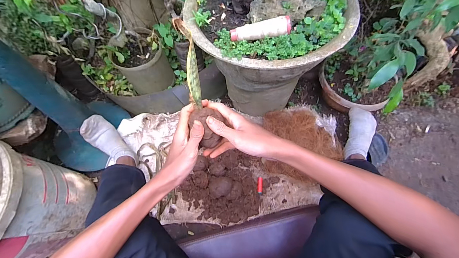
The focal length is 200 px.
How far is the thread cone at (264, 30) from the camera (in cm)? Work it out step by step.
Opposite edges: (230, 37), (291, 23)
Real size ~ 12.4 cm
Size in pixels = sqrt((291 - 230)**2 + (37 - 23)**2) = 63 px
Distance = focal length * real size / size in pixels = 200 * 12.4 / 63 = 39.4 cm
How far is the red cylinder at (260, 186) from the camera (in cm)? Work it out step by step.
Opposite edges: (259, 177), (259, 194)
Real size ~ 6.0 cm
Size in pixels = 194 - 177 = 17 px
Distance = focal length * real size / size in pixels = 200 * 6.0 / 17 = 70.6 cm
